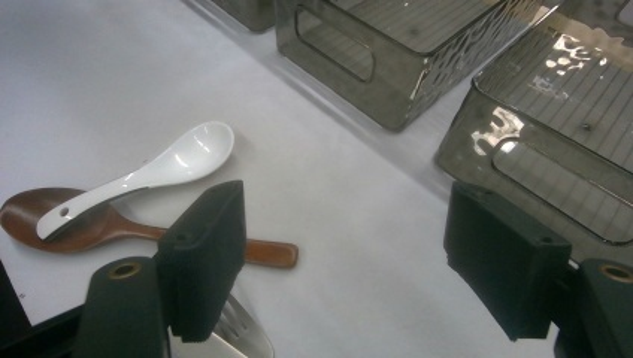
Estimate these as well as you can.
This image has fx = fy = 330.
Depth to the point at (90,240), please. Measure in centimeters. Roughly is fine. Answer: The z-distance from the camera to the point at (90,240) is 20 centimeters.
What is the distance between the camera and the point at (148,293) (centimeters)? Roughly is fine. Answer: The point at (148,293) sits 6 centimeters from the camera.
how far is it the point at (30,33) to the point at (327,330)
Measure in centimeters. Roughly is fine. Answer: The direct distance between the point at (30,33) and the point at (327,330) works out to 39 centimeters.
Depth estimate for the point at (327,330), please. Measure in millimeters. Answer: From where the picture was taken, the point at (327,330) is about 185 millimeters away.
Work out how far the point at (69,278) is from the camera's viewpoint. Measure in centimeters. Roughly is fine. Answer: From where the picture was taken, the point at (69,278) is about 19 centimeters away.
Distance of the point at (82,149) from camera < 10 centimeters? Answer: no
